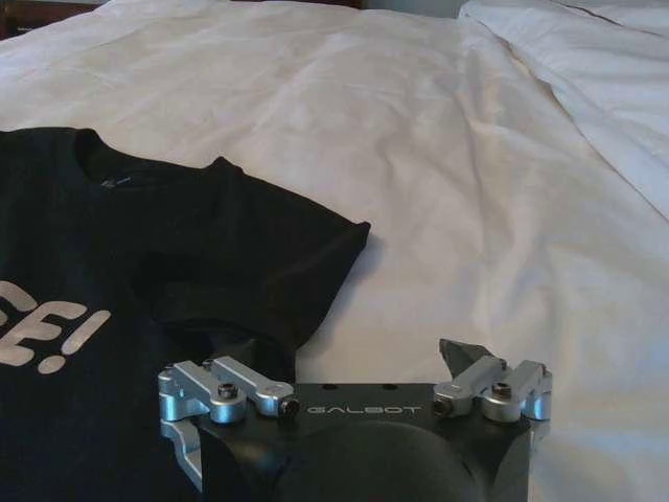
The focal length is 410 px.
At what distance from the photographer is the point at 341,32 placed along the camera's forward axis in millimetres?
893

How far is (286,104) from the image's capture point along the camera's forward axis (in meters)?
0.547

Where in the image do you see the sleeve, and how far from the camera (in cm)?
(241, 242), 33.5 cm

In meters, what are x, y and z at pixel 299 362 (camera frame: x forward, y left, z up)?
(0.259, 0.019, -0.070)

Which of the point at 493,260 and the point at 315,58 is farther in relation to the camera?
the point at 315,58

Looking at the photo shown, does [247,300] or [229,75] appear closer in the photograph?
[247,300]

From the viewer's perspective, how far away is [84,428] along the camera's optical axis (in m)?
0.212

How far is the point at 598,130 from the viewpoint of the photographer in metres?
0.485

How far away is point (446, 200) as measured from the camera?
39.1 centimetres

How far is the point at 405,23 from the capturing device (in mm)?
1041

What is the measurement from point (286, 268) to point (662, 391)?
25.2 cm

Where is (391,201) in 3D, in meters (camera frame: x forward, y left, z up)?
(0.390, -0.060, 0.049)

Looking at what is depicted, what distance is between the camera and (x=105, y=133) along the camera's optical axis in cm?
48.3

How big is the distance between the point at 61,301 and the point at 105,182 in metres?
0.149

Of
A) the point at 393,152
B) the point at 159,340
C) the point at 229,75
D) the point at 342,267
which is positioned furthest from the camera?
the point at 229,75

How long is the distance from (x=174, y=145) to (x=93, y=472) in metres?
0.354

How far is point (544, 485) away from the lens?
199mm

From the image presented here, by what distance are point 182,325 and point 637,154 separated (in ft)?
1.502
